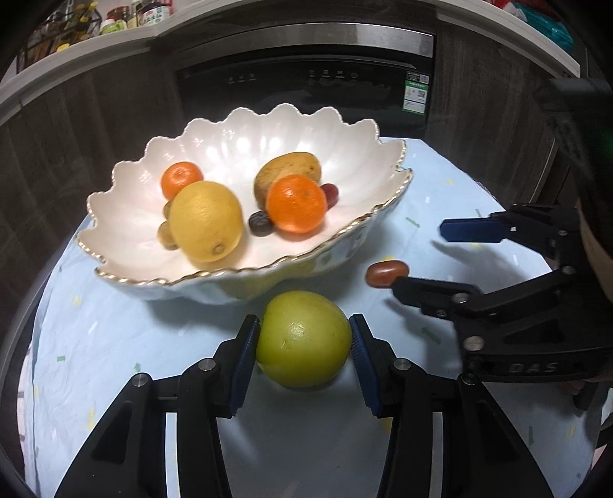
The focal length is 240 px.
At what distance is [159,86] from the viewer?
401 mm

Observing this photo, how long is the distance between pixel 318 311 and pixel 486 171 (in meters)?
0.52

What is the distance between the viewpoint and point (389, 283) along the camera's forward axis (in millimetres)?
152

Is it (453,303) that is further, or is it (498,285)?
(498,285)

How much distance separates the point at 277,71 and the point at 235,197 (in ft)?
1.31

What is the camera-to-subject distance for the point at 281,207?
16.2cm

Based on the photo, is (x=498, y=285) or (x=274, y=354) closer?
(x=274, y=354)

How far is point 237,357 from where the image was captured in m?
0.08

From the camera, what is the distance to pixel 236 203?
156 millimetres

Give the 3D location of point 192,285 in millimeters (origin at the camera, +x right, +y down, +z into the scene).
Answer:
(-43, 10, 84)

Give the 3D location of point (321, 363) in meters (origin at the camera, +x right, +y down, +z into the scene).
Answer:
(0.007, 0.043, 0.090)

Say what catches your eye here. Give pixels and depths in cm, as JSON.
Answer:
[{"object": "lemon", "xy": [207, 220], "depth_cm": 13.5}, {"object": "dark appliance", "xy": [307, 84], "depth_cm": 37.6}, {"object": "red fruit", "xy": [387, 273], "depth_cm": 15.1}, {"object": "green round fruit", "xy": [305, 339], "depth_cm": 9.1}]

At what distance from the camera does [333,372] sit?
9.6 cm

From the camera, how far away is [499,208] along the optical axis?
0.673 ft

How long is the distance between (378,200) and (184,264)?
151mm

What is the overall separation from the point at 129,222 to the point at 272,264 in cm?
17.5

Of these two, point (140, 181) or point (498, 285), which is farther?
point (140, 181)

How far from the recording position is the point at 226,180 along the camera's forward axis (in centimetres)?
25.2
